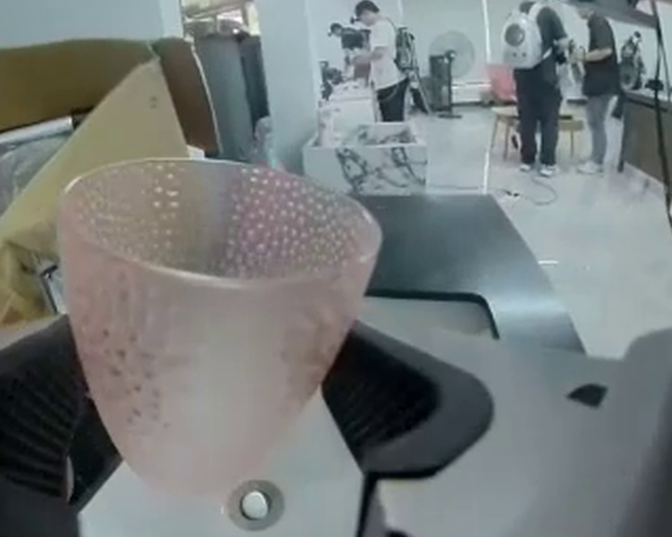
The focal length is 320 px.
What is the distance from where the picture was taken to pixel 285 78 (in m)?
1.336

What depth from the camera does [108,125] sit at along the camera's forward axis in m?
0.214

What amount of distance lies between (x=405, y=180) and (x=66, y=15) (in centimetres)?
130.6

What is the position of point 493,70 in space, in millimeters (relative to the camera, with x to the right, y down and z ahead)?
(3100, -3198, 5171)

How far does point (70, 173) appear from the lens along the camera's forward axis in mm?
194

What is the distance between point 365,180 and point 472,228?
0.749 metres

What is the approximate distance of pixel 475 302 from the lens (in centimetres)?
41.0

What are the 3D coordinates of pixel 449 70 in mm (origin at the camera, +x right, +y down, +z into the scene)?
(2302, -3312, 5261)

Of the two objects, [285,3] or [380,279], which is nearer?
[380,279]

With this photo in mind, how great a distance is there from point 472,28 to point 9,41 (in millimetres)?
6545

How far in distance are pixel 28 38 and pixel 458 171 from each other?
372.2 cm

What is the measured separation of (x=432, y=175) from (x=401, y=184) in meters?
2.339

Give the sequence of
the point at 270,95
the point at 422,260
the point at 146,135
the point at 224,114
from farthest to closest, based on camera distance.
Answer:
the point at 270,95 > the point at 224,114 > the point at 422,260 > the point at 146,135

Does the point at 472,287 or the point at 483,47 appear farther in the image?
the point at 483,47

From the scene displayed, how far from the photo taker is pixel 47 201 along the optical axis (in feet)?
0.594

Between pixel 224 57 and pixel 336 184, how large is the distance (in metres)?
0.671

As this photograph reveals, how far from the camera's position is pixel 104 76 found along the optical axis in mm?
279

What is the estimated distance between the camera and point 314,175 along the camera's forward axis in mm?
1227

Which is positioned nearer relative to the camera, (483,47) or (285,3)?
(285,3)

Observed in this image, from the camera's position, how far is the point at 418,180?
120.5cm

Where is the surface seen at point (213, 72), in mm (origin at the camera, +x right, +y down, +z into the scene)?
(-397, -691, 922)

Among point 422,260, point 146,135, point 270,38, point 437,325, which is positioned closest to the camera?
point 146,135

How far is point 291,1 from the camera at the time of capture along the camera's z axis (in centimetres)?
112.0
